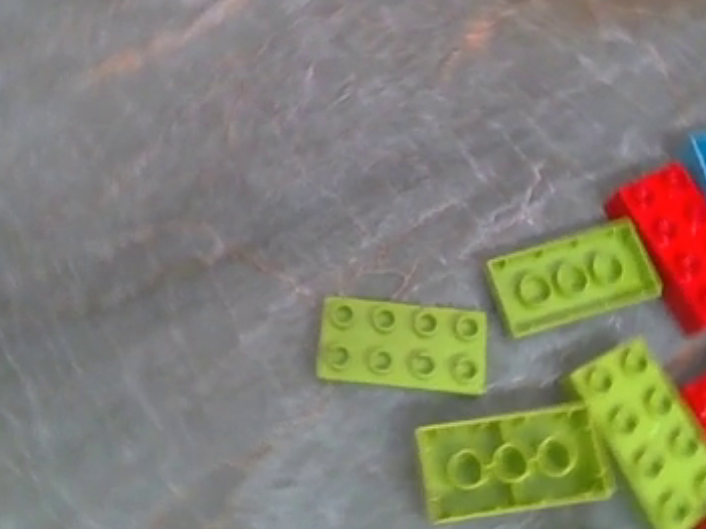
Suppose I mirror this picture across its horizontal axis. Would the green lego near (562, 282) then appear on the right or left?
right
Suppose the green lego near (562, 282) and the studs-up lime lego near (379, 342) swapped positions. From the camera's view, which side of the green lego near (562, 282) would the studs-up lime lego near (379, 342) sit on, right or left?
right
